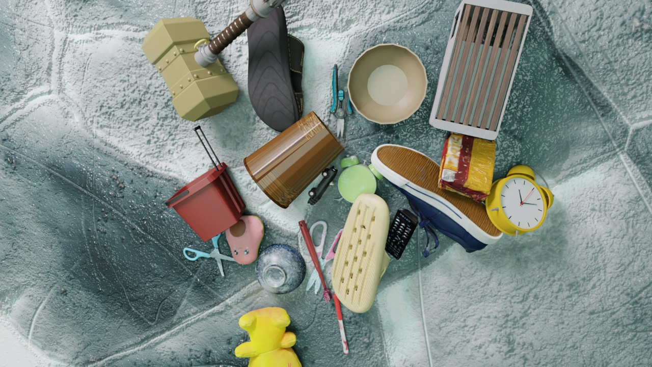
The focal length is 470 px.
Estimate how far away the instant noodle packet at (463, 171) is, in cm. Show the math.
Opposite edges: (472, 136), (461, 194)
Real span across the line of sight: about 11.3 cm
Apparent span = sqrt((472 - 461)^2 + (194 - 136)^2) = 59 px
Distance = focal length * real span / apparent span = 470 * 11.3 / 59 = 90.0 cm
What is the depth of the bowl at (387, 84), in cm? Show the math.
Opposite edges: (387, 43), (387, 124)
Real span across the line of sight: about 15.8 cm
Apparent span = 124 - 43 = 81 px
Distance = focal length * real span / apparent span = 470 * 15.8 / 81 = 91.7 cm
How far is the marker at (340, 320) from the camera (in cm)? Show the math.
Opposite edges: (335, 293), (347, 354)
Real span across the line of sight: about 13.8 cm
Apparent span = sqrt((347 - 335)^2 + (354 - 293)^2) = 62 px
Distance = focal length * real span / apparent span = 470 * 13.8 / 62 = 104.6 cm
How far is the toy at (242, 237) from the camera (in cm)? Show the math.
Opposite edges: (244, 215), (244, 265)
Real span across the line of sight: about 10.8 cm
Apparent span = 265 - 215 = 50 px
Distance = focal length * real span / apparent span = 470 * 10.8 / 50 = 101.5 cm
